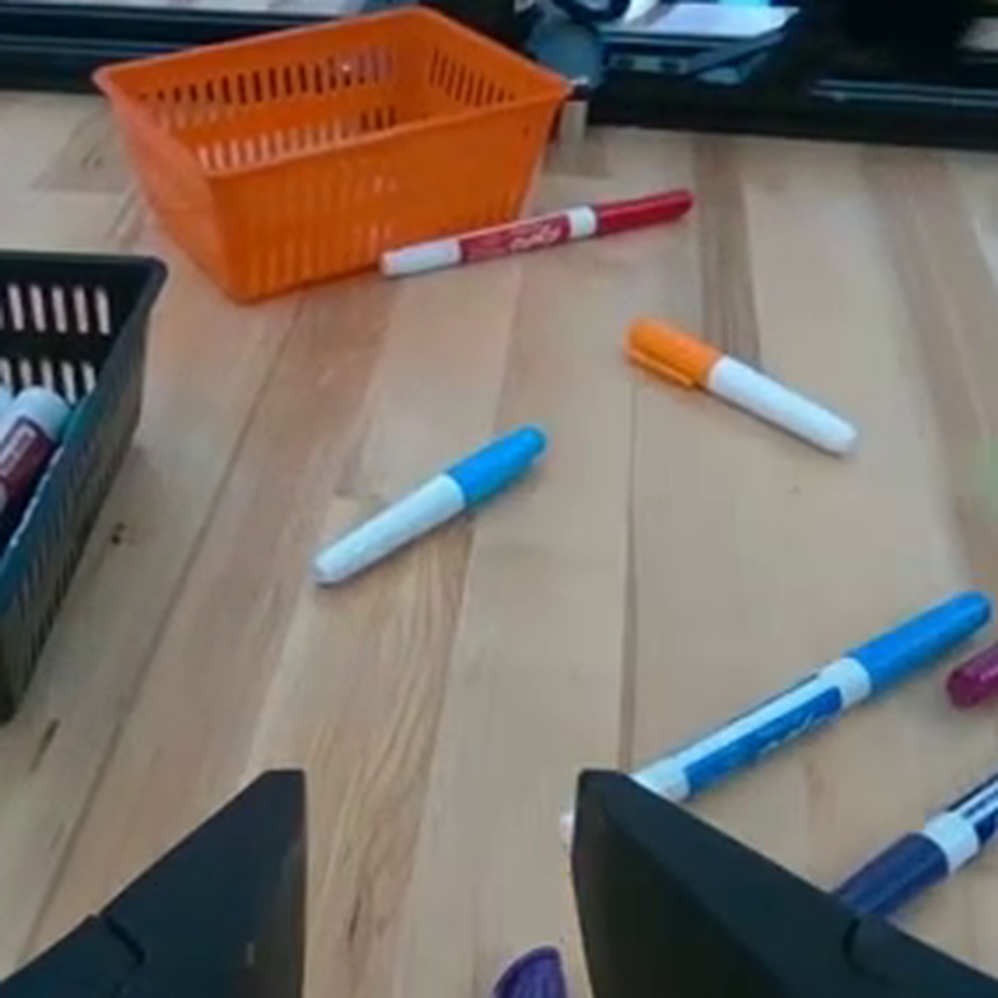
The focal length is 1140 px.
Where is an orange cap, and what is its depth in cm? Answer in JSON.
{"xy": [667, 351], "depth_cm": 37.7}
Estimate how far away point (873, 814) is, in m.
0.258
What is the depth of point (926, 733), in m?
0.274
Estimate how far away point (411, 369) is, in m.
0.389
